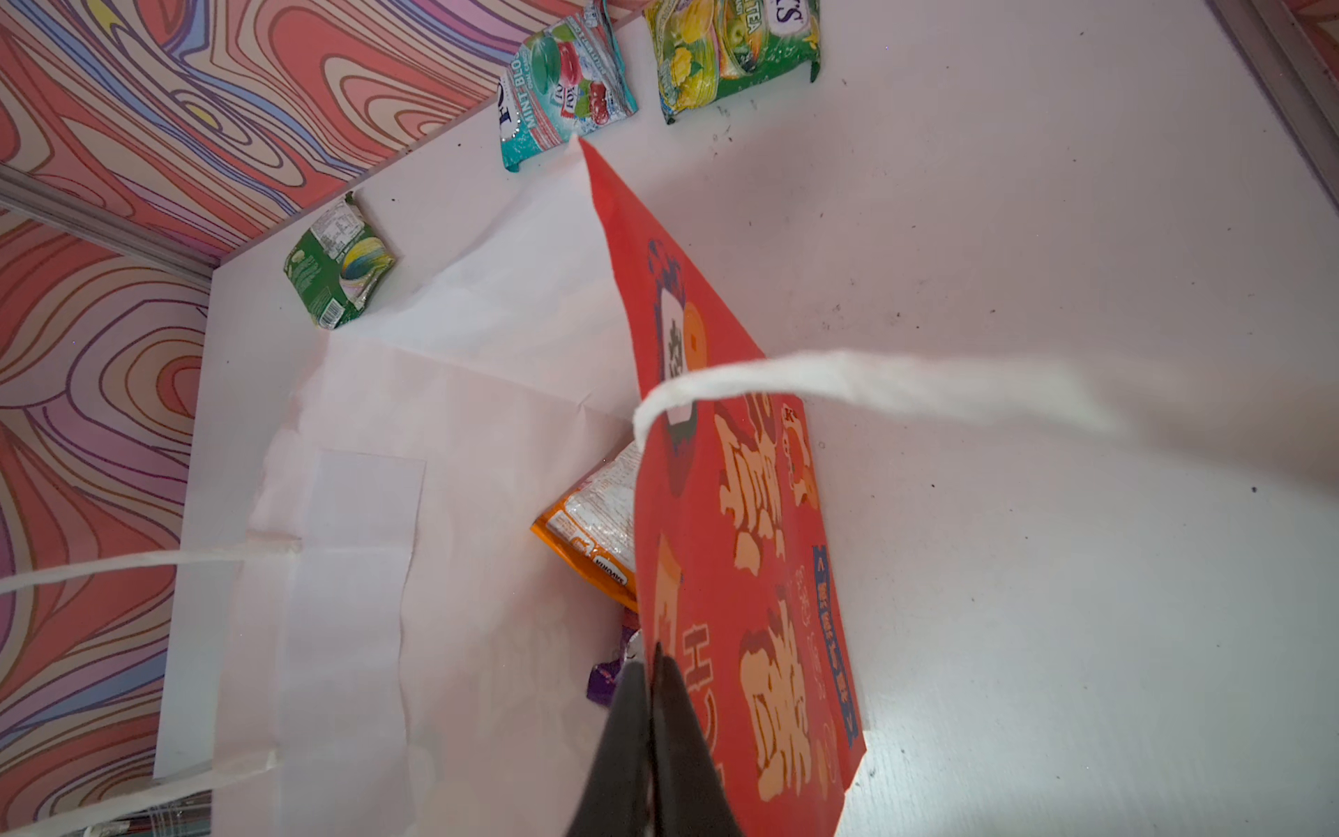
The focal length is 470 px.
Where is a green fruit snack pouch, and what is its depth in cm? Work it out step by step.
Location: (565, 91)
Endpoints: (498, 113), (619, 53)
Size in pixels = sqrt((619 - 498)**2 + (113 - 53)**2) = 135 px
Physical size ~ 13.5 cm
Distance = focal length * physical size / size in pixels = 470 * 13.5 / 135 = 47.0 cm
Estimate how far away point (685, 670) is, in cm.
9.4
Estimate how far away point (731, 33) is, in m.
0.39
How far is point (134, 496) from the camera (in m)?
0.65
